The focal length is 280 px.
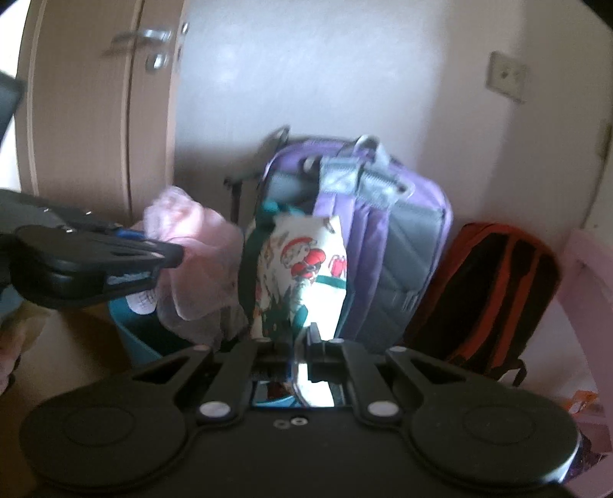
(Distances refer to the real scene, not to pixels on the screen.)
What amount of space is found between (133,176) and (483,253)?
0.820 m

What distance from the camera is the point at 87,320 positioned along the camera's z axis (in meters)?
0.941

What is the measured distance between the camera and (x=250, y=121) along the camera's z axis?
590 millimetres

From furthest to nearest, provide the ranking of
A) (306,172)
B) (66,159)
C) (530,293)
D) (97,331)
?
(97,331), (66,159), (530,293), (306,172)

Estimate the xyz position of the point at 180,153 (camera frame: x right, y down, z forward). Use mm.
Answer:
(-328, -290, 685)

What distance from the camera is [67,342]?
0.823 meters

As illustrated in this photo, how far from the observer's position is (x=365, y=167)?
1.176 feet

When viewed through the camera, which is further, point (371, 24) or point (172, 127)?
point (172, 127)

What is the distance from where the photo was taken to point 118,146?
584 mm

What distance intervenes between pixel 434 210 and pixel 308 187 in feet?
0.601

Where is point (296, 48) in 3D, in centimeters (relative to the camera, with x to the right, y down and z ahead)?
(-0.9, -44.1, 47.4)

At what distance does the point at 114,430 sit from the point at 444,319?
0.576 meters

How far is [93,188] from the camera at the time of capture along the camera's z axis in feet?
2.150

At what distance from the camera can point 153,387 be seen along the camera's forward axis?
60 mm

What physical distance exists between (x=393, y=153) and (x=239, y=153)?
353 millimetres

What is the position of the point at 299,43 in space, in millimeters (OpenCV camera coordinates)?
(-3, -449, 466)

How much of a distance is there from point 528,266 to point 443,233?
24.5 cm

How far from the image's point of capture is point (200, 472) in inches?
1.46

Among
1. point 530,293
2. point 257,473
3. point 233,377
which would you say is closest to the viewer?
point 257,473

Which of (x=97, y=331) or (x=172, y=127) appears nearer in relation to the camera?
(x=172, y=127)

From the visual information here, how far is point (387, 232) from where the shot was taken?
0.388 meters

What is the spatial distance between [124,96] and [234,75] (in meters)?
0.284
